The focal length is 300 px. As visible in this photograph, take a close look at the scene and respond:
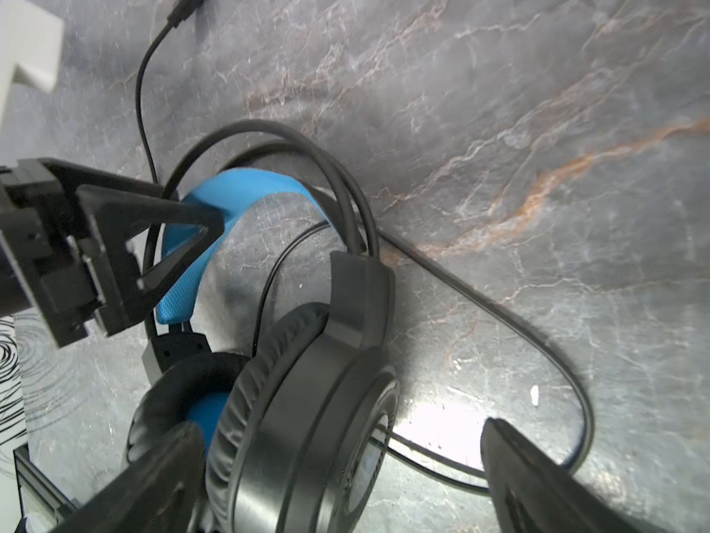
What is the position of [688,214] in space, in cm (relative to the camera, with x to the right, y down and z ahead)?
(12.6, -1.8, 11.9)

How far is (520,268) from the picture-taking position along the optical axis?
0.14 metres

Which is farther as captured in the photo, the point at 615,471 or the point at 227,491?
the point at 615,471

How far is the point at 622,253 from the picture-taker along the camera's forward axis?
0.13m

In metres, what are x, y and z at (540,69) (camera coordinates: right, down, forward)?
(0.081, -0.081, 0.134)

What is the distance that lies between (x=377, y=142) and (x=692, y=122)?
0.12m

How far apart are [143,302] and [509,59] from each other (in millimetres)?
216

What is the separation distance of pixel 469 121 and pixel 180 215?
16.3 centimetres

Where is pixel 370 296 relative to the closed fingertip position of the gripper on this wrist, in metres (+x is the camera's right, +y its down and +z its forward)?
(0.012, -0.038, 0.031)

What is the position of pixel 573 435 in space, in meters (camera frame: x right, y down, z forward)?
(0.100, 0.072, 0.142)

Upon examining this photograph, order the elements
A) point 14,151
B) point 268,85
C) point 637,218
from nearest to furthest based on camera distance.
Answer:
1. point 637,218
2. point 268,85
3. point 14,151

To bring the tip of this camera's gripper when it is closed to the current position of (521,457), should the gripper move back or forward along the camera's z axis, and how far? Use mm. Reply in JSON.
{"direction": "back", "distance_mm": 17}

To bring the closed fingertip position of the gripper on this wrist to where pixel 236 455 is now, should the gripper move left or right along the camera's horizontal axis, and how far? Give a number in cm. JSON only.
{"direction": "left", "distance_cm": 3.6}

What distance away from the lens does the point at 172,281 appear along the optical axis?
0.17 metres

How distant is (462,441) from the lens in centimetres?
16.4

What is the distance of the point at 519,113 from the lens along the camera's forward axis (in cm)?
13.9

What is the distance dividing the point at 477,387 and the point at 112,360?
0.40 meters

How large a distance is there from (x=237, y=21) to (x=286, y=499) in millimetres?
264

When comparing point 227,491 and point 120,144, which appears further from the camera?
point 120,144

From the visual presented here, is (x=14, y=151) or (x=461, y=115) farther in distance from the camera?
(x=14, y=151)

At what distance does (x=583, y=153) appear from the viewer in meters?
0.13

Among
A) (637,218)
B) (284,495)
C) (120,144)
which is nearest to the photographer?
(284,495)

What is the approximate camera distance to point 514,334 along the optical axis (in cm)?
14.8

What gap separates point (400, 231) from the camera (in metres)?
0.17

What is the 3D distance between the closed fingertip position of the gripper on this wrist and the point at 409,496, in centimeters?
12.4

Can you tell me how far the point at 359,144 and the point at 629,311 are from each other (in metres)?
0.15

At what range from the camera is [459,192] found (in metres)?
0.15
